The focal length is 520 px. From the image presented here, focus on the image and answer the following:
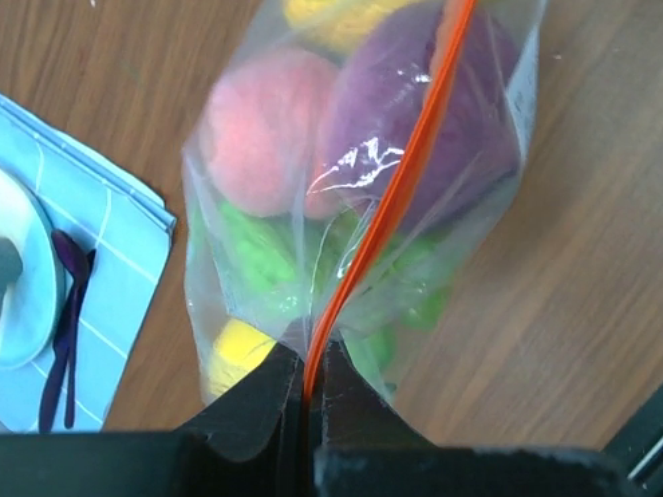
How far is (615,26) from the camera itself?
0.282m

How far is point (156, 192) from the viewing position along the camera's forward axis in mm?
427

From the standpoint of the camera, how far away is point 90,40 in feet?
1.399

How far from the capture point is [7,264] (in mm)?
475

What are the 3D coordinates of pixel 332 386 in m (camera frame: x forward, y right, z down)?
(0.094, 0.000, 0.025)

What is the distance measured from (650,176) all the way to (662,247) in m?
0.042

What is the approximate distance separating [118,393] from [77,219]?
0.538 feet

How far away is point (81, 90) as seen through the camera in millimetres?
440

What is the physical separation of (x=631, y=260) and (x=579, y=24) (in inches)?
5.49

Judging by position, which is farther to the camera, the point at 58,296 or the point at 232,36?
the point at 58,296

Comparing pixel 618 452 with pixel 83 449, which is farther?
pixel 618 452

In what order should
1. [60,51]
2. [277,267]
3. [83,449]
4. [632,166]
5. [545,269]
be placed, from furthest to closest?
[60,51]
[545,269]
[632,166]
[277,267]
[83,449]

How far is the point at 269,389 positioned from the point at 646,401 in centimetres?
30.6

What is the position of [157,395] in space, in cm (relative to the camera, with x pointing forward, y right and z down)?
(46.9, -15.5, 13.1)

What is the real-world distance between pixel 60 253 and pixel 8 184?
3.33 inches

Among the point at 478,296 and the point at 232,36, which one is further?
the point at 232,36

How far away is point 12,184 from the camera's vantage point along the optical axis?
47.4 cm

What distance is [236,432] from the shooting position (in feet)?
0.240

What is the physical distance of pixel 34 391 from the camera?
52.6 cm

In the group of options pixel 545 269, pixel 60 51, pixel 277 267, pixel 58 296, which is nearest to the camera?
pixel 277 267

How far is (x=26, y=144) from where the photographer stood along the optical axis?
0.469 meters

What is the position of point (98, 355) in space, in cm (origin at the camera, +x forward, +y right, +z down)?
(48.4, -21.4, 9.8)

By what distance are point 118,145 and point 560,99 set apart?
1.111ft
